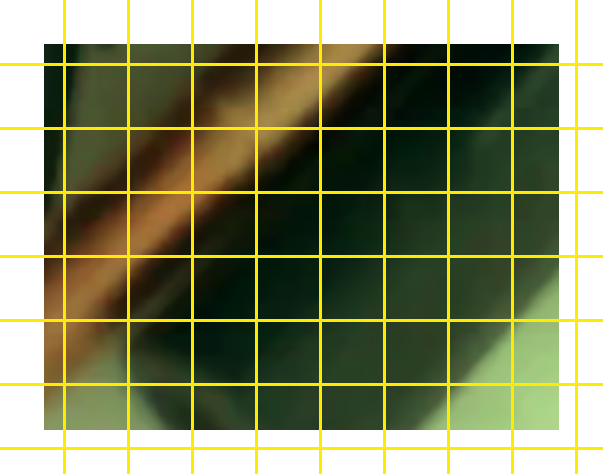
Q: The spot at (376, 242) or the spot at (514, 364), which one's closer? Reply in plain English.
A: Going with the spot at (376, 242).
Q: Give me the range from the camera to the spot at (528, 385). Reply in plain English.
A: Roughly 155 mm from the viewpoint.
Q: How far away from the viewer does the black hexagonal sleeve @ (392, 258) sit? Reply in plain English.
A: 104 mm from the camera.
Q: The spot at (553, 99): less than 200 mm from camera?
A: Yes.
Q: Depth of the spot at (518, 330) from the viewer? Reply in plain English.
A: That's 154 mm.
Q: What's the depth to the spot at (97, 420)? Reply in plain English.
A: Somewhere near 164 mm.
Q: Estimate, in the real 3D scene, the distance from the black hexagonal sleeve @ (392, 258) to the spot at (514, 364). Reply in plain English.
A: They're about 62 mm apart.
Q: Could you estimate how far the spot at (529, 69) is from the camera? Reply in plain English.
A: Approximately 109 mm.
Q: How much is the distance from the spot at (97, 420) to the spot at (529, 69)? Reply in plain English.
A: About 109 mm, straight-line.
